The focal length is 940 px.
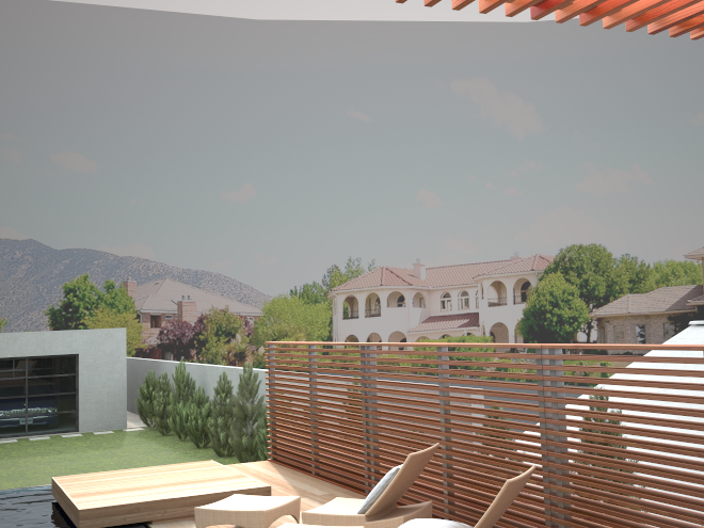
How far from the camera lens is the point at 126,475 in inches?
470

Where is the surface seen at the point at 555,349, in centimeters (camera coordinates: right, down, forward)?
(164, 69, 756)

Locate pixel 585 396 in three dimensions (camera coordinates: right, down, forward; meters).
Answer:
(4.18, 2.37, 16.80)

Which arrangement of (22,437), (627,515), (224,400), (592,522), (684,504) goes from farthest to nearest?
1. (22,437)
2. (224,400)
3. (592,522)
4. (627,515)
5. (684,504)

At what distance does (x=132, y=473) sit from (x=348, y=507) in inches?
162

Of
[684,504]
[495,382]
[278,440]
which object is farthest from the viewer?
[278,440]

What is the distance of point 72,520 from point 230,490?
5.42ft

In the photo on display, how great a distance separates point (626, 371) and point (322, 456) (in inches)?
252

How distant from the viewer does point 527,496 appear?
26.4ft

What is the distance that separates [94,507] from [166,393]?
14749mm

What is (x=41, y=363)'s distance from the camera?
26366 millimetres

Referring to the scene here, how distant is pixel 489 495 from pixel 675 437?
2.74 m

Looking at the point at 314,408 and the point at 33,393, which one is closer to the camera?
the point at 314,408

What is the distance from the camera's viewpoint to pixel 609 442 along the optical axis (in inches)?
271

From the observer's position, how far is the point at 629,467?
667 cm

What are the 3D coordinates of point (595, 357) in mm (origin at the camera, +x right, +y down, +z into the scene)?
(1827, 703, 7005)

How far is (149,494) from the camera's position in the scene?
34.3 ft

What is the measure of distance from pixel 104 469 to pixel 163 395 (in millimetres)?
5654

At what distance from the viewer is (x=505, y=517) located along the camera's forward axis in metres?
8.46

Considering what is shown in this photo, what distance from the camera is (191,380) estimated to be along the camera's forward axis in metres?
23.1

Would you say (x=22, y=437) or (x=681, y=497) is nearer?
(x=681, y=497)

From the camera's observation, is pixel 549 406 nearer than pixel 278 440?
Yes

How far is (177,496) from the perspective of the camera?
33.5 feet
